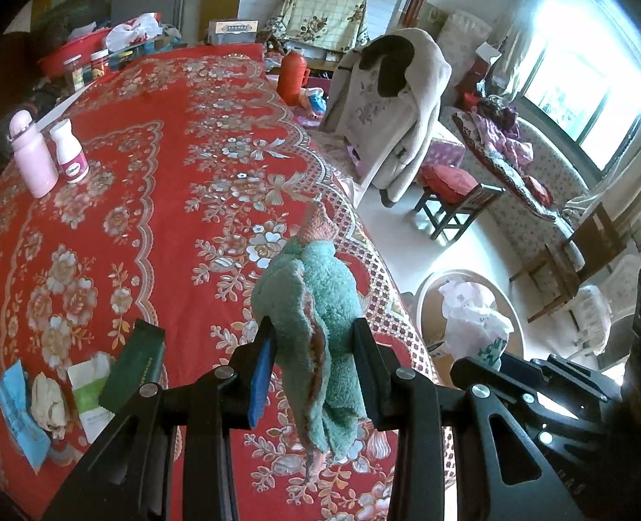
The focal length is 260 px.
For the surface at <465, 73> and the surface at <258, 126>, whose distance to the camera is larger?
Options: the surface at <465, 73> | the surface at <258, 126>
the surface at <465, 73>
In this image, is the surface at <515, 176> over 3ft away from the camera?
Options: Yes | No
Yes
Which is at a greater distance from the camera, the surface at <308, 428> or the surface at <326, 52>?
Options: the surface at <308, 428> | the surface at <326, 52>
the surface at <326, 52>
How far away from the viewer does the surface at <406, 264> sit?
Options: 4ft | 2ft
4ft
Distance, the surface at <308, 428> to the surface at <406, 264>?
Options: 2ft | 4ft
4ft
